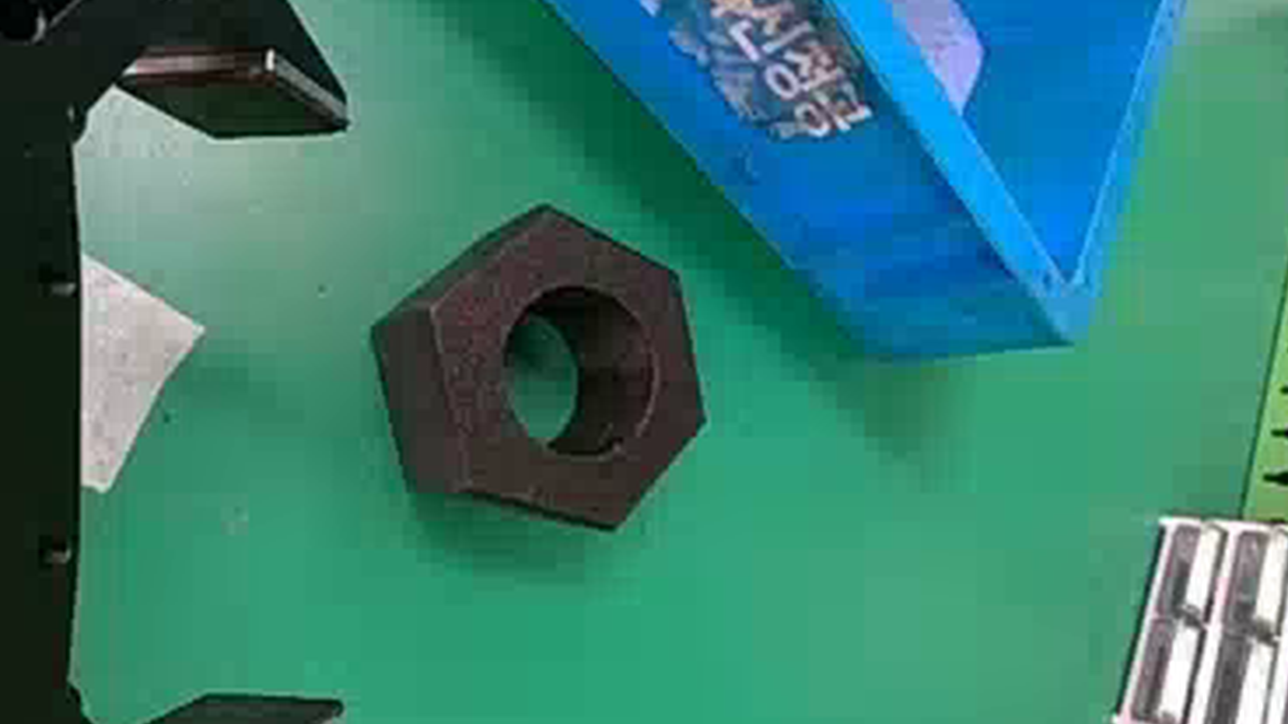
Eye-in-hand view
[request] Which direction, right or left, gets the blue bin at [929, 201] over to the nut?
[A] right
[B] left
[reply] [B] left
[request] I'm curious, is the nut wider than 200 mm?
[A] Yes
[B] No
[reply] [B] No
